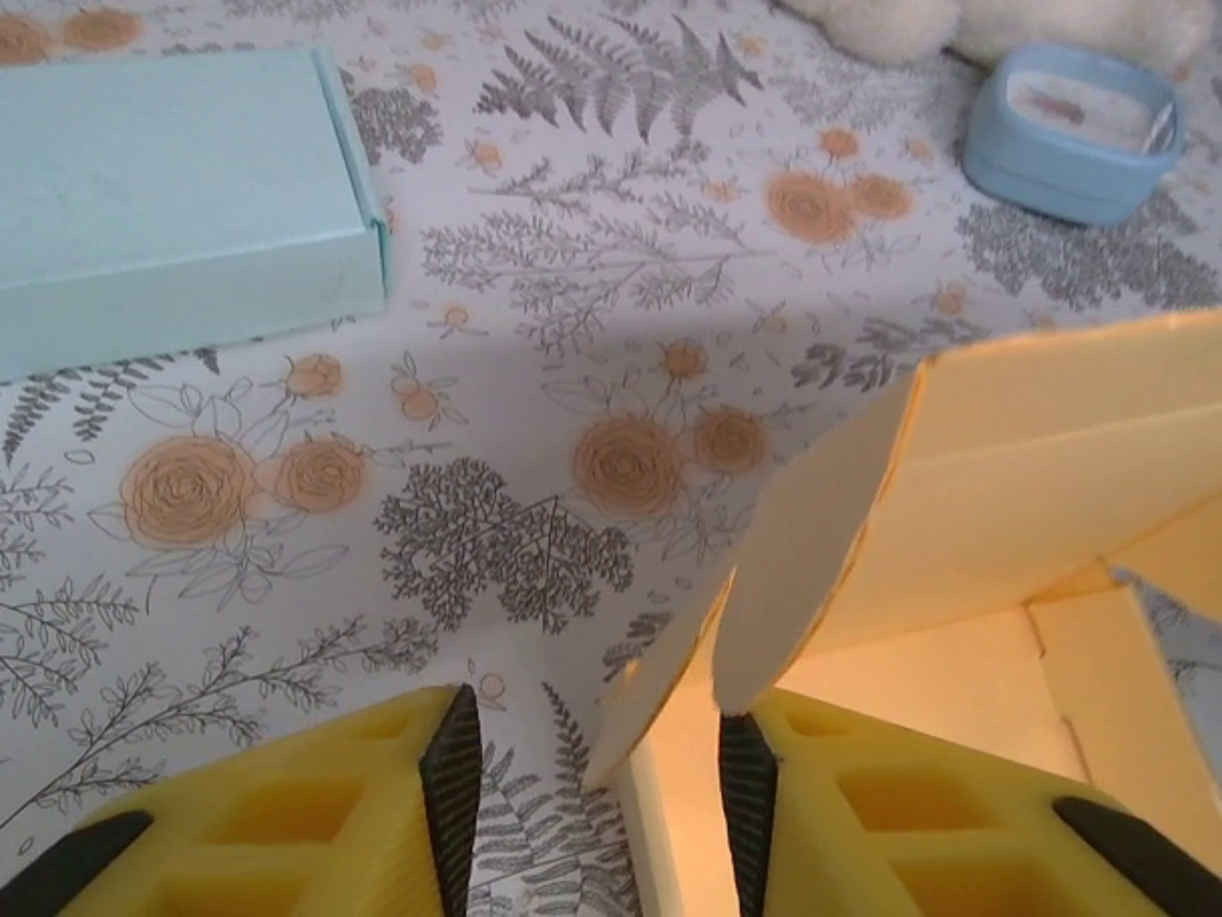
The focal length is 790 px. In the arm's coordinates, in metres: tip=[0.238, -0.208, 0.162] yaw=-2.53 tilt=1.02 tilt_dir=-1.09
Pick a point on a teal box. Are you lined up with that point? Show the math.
Teal box: pixel (139, 208)
Where the gripper would land, going straight down: (493, 836)
Error right in the picture ~ -0.127 m
Error up in the picture ~ 0.177 m
Picture right, in the arm's axes = (cos(yaw), sin(yaw)) = (cos(-2.53), sin(-2.53)) = (-0.819, -0.574)
Picture up, in the arm's axes = (-sin(yaw), cos(yaw)) = (0.574, -0.819)
Move = error right * picture right + error up * picture up = -0.127 * (-0.819, -0.574) + 0.177 * (0.574, -0.819) = (0.206, -0.072) m
New position = tip + move = (0.238, -0.208) + (0.206, -0.072) = (0.444, -0.280) m
Distance to move = sqrt(0.206**2 + (-0.072)**2) = 0.218 m
Lined up (within 0.02 m)? 0.218 >= 0.02, so no
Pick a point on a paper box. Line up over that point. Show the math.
Paper box: pixel (1005, 549)
Where the gripper would land, going straight down: (493, 836)
Error right in the picture ~ 0.111 m
Error up in the picture ~ 0.053 m
Picture right, in the arm's axes = (cos(yaw), sin(yaw)) = (cos(-2.53), sin(-2.53)) = (-0.819, -0.574)
Picture up, in the arm's axes = (-sin(yaw), cos(yaw)) = (0.574, -0.819)
Move = error right * picture right + error up * picture up = 0.111 * (-0.819, -0.574) + 0.053 * (0.574, -0.819) = (-0.060, -0.107) m
New position = tip + move = (0.238, -0.208) + (-0.060, -0.107) = (0.178, -0.315) m
Distance to move = sqrt((-0.060)**2 + (-0.107)**2) = 0.123 m
Lined up already (within 0.02 m)? 0.123 >= 0.02, so no
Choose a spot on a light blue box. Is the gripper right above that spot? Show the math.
Light blue box: pixel (1054, 171)
Where the gripper would land, going straight down: (493, 836)
Error right in the picture ~ 0.250 m
Error up in the picture ~ 0.280 m
Picture right, in the arm's axes = (cos(yaw), sin(yaw)) = (cos(-2.53), sin(-2.53)) = (-0.819, -0.574)
Picture up, in the arm's axes = (-sin(yaw), cos(yaw)) = (0.574, -0.819)
Move = error right * picture right + error up * picture up = 0.250 * (-0.819, -0.574) + 0.280 * (0.574, -0.819) = (-0.044, -0.373) m
New position = tip + move = (0.238, -0.208) + (-0.044, -0.373) = (0.194, -0.581) m
Distance to move = sqrt((-0.044)**2 + (-0.373)**2) = 0.376 m
Lined up (within 0.02 m)? 0.376 >= 0.02, so no
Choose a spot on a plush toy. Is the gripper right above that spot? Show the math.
Plush toy: pixel (889, 7)
Where the gripper would land, going straight down: (493, 836)
Error right in the picture ~ 0.185 m
Error up in the picture ~ 0.386 m
Picture right, in the arm's axes = (cos(yaw), sin(yaw)) = (cos(-2.53), sin(-2.53)) = (-0.819, -0.574)
Picture up, in the arm's axes = (-sin(yaw), cos(yaw)) = (0.574, -0.819)
Move = error right * picture right + error up * picture up = 0.185 * (-0.819, -0.574) + 0.386 * (0.574, -0.819) = (0.070, -0.422) m
New position = tip + move = (0.238, -0.208) + (0.070, -0.422) = (0.308, -0.630) m
Distance to move = sqrt(0.070**2 + (-0.422)**2) = 0.428 m
Lined up (within 0.02 m)? 0.428 >= 0.02, so no
